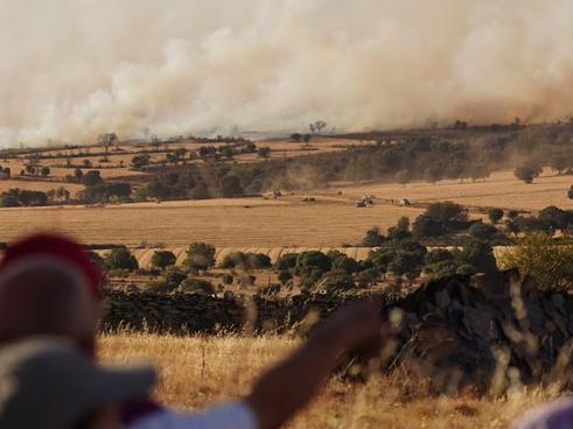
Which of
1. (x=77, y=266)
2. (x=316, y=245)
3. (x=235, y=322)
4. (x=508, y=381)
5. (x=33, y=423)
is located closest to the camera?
(x=33, y=423)

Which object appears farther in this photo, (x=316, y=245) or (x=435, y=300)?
(x=316, y=245)

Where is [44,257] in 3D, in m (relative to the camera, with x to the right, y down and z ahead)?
(-0.58, 0.10, 3.23)

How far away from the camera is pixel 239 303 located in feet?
75.5

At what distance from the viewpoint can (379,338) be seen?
3.81 metres

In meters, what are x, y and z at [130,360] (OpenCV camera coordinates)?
(-1.71, 1.60, 14.84)

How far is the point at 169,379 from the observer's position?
44.8 ft

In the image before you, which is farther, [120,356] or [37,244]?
[120,356]

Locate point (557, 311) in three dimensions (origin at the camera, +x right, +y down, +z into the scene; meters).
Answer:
(3.32, 1.19, 16.67)

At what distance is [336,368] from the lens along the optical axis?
14711 millimetres

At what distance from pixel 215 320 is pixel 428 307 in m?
6.59

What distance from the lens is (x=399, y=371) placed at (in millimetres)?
14119

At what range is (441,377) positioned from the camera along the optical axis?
46.1ft

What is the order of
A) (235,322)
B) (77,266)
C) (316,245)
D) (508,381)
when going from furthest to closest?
(316,245) > (235,322) > (508,381) > (77,266)

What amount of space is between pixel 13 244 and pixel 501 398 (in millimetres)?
9864

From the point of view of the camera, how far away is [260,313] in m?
21.9

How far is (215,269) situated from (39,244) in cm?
5600

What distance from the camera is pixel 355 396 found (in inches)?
528

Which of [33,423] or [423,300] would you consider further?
[423,300]

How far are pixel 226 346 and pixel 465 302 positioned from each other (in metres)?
2.86

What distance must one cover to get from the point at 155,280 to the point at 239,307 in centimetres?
3050

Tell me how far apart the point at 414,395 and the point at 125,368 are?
36.8 feet

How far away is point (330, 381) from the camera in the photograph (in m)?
14.1
